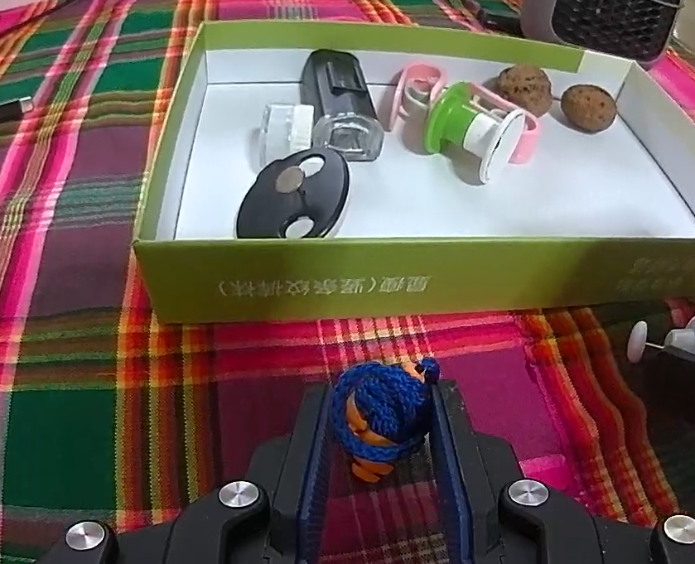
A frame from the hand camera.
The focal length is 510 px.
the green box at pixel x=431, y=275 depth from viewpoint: 139 millimetres
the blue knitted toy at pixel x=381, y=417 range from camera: 108 millimetres
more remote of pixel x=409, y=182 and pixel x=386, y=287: Pixel x=409, y=182
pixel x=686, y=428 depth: 139 millimetres
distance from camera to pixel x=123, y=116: 216 millimetres
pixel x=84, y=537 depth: 66 millimetres
